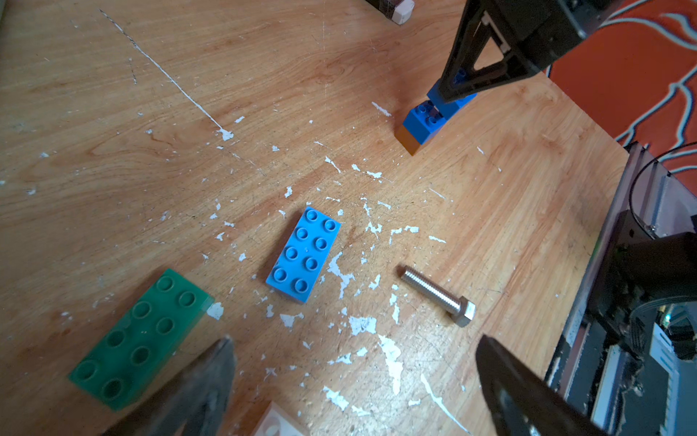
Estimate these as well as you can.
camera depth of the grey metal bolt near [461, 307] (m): 0.205
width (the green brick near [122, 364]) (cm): 3.4
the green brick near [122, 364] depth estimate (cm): 13.3
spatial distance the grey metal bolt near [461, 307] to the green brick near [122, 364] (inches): 9.0
